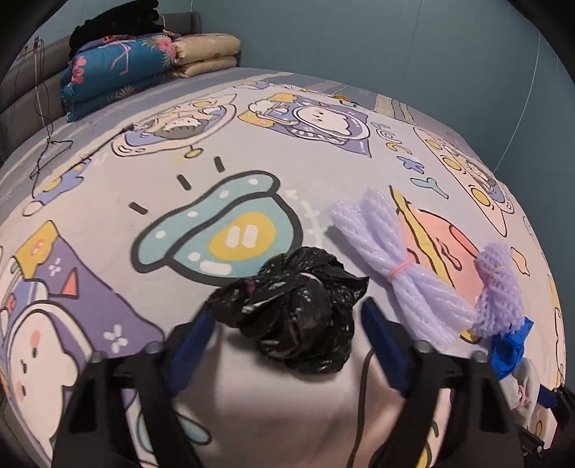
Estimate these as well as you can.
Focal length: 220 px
[request] Which is further into the scene, the crumpled black plastic bag located at (298, 317) or the bed located at (107, 201)?
(1) the crumpled black plastic bag
(2) the bed
[reply] (2)
[request] i need the depth for point (132, 243)
(1) 11.0 cm
(2) 7.5 cm
(3) 16.0 cm
(4) 23.4 cm
[reply] (3)
[request] State how much farther from the camera point (195, 219) is than point (296, 304).
(1) 5.1 cm
(2) 9.3 cm
[reply] (2)
[request] i need the depth for point (269, 424)
(1) 39.8 cm
(2) 9.2 cm
(3) 19.2 cm
(4) 82.7 cm
[reply] (2)
[request] quick check: point (239, 382) or point (106, 269) closer to cam?
(1) point (106, 269)
(2) point (239, 382)
[reply] (2)
[request] Find the distance between point (468, 295) and the camera.
(1) 32.7 cm
(2) 16.4 cm
[reply] (2)
